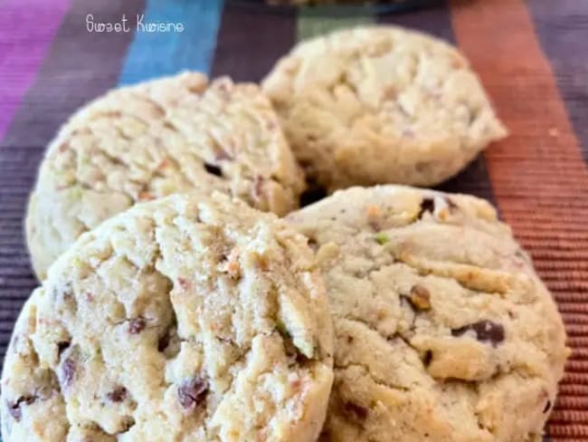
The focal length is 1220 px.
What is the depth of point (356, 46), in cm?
34.8
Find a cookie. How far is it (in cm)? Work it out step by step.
Position in the image: (159, 157)
Edges: (32, 195), (276, 124)
Apparent size = √((276 − 32)² + (195 − 124)²) = 254 px
Physical size ≈ 6.3 cm
Depth = focal length × physical size ÷ apparent size = 1220 × 6.3 ÷ 254 = 30.3 cm
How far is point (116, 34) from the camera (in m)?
0.39
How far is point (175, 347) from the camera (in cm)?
25.4
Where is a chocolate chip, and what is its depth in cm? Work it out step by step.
Position in the image: (483, 331)
Edges: (451, 330), (503, 333)
Apparent size = √((503 − 451)² + (333 − 330)²) = 52 px
Physical size ≈ 1.1 cm
Depth = focal length × physical size ÷ apparent size = 1220 × 1.1 ÷ 52 = 25.8 cm
